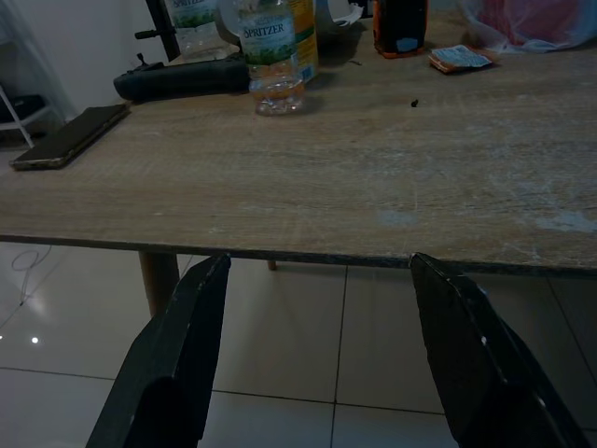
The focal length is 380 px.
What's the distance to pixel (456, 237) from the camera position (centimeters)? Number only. 23.7
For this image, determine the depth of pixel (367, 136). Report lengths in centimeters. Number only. 36.0
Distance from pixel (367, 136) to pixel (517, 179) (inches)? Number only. 5.4
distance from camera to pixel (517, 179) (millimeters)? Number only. 275
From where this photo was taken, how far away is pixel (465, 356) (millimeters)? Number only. 77
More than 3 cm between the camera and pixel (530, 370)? Yes
